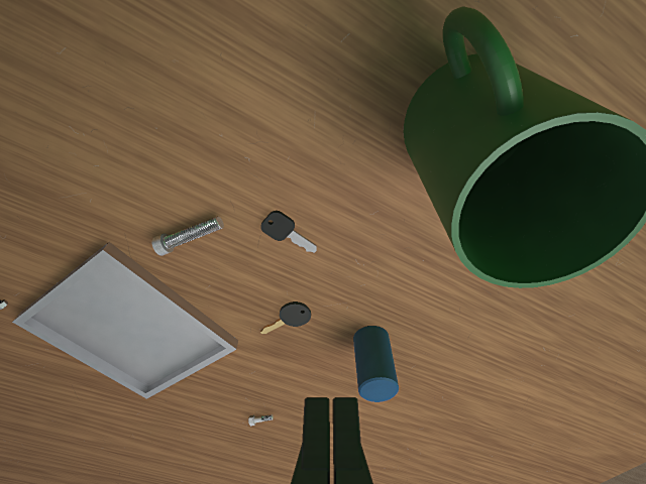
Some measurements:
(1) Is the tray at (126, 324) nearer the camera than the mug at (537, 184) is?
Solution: No
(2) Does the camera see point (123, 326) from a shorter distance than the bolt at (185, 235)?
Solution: No
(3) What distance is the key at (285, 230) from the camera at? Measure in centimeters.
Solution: 29.9 centimeters or so.
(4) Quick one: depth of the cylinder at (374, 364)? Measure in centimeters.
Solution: The cylinder at (374, 364) sits about 32.8 centimeters away.
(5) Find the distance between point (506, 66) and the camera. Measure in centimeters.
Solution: The depth is 14.5 centimeters.
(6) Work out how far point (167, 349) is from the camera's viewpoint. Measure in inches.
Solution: 14.8 inches, roughly.
